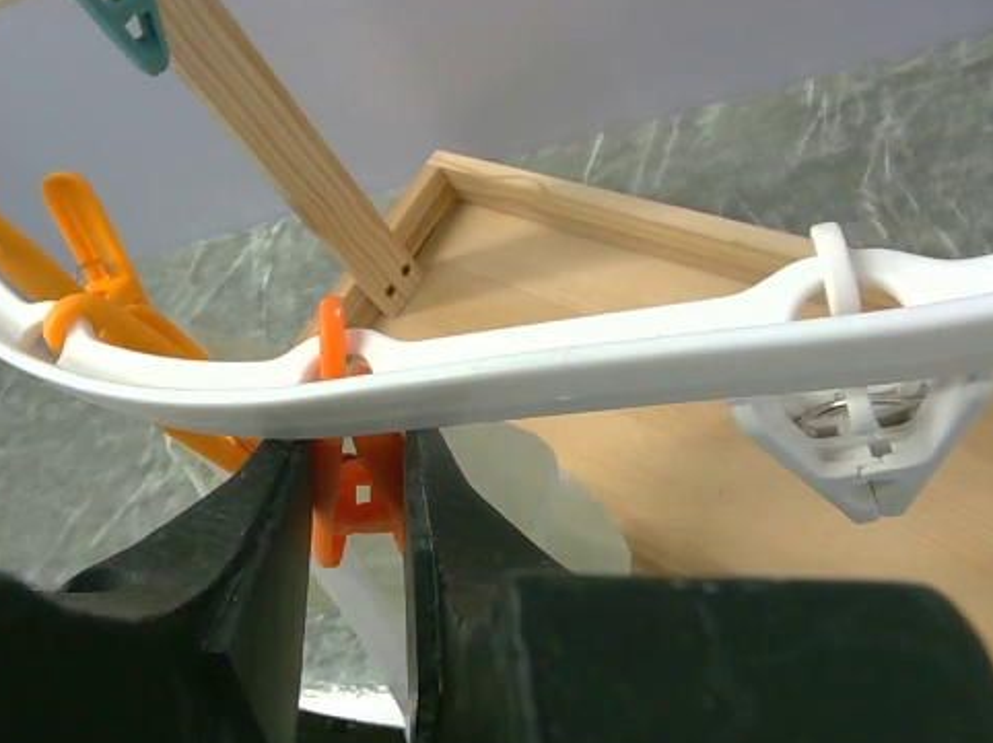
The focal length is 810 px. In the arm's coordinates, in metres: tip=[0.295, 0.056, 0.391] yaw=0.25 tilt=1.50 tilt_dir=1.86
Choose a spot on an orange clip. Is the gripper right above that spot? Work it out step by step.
Orange clip: pixel (375, 470)
Spot straight below the gripper: (723, 737)
Gap right in the image ≈ 0.017 m, ignoring height (the point only appears left of the landing spot because of the viewpoint)
Gap up in the image ≈ -0.022 m, ignoring height (the point only appears above the landing spot because of the viewpoint)
Image right, in the arm's axes = (cos(yaw), sin(yaw)) = (cos(0.25), sin(0.25)) = (0.969, 0.247)
Image up, in the arm's axes = (-sin(yaw), cos(yaw)) = (-0.247, 0.969)
Move = gap right × image right + gap up × image up = 0.017 × (0.969, 0.247) + (-0.022) × (-0.247, 0.969) = (0.022, -0.017) m
New position = tip + move = (0.295, 0.056) + (0.022, -0.017) = (0.317, 0.039) m
Distance to move = √(0.022² + (-0.017)²) = 0.028 m
Lined up (within 0.02 m)? 0.028 ≥ 0.02, so no
